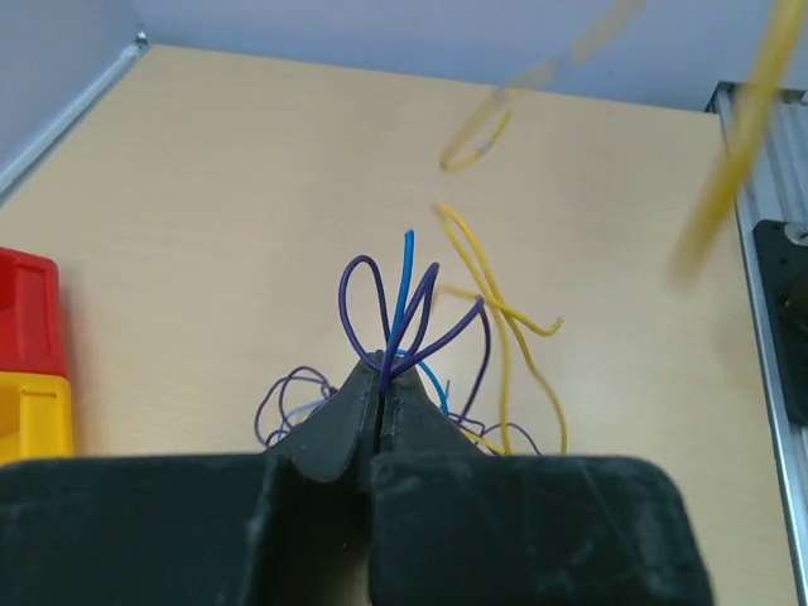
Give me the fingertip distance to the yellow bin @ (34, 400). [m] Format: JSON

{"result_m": 0.291}

